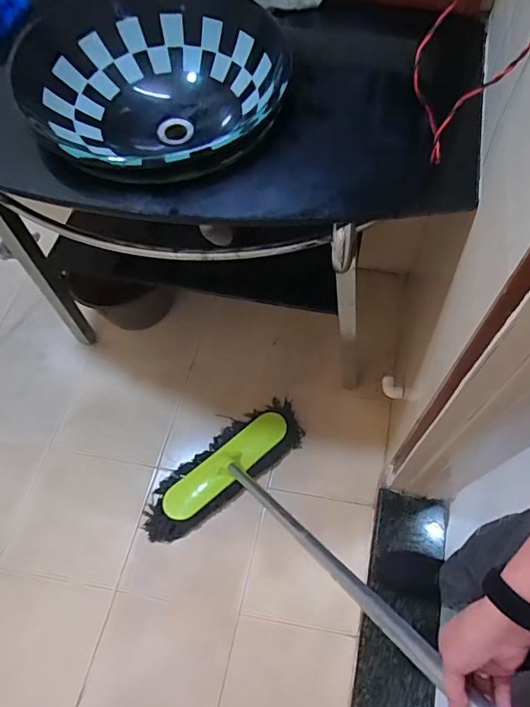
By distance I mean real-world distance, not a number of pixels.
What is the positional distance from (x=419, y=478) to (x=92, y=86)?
3.227ft

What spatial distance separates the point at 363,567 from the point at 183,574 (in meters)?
0.444

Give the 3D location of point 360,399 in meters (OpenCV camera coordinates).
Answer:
(0.295, 0.139, 1.352)

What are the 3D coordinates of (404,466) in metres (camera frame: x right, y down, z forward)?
(0.303, 0.242, 0.953)

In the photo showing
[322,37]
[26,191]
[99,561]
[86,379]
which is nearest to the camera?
[26,191]

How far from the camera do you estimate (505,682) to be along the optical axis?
1.348 feet

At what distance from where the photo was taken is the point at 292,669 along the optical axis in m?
1.075

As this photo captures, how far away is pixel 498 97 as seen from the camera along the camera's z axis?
1.831ft

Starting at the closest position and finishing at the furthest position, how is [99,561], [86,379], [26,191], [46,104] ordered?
[26,191] → [46,104] → [99,561] → [86,379]

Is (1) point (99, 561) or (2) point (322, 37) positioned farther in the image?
(1) point (99, 561)

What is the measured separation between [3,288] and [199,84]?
3.579 feet

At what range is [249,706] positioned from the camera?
104.7cm

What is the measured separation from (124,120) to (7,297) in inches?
38.04

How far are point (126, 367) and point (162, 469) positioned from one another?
340 millimetres

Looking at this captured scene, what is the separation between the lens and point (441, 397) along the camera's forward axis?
2.172 ft

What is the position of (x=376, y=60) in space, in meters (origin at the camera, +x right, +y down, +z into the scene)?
(0.228, -0.569, 0.906)

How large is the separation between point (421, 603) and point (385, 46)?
3.989 ft

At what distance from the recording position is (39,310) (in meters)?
1.597

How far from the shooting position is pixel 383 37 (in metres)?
0.866

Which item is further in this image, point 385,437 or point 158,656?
point 385,437

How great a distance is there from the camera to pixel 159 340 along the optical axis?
1502 mm

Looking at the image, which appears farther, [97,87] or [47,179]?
[97,87]

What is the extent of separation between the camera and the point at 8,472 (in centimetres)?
137.0
